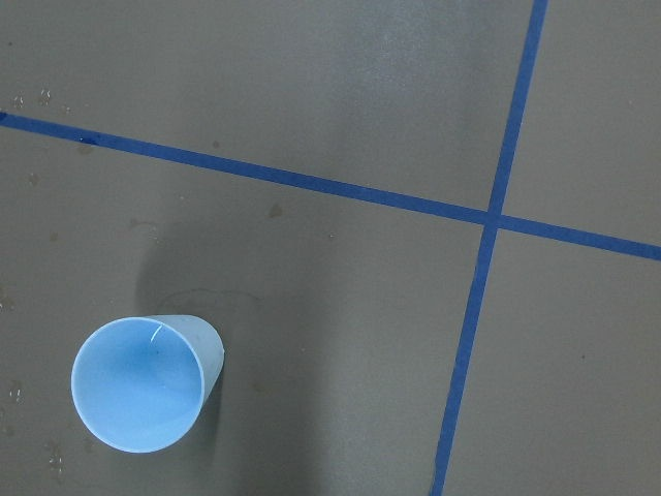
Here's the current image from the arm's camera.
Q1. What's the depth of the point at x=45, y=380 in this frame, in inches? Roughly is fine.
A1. 14 in

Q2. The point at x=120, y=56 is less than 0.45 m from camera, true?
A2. yes

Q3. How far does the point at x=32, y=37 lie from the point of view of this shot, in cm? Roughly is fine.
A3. 36 cm

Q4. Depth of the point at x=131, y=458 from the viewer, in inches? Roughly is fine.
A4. 14 in

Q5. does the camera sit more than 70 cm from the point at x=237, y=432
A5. no

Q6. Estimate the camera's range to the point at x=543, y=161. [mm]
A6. 340 mm

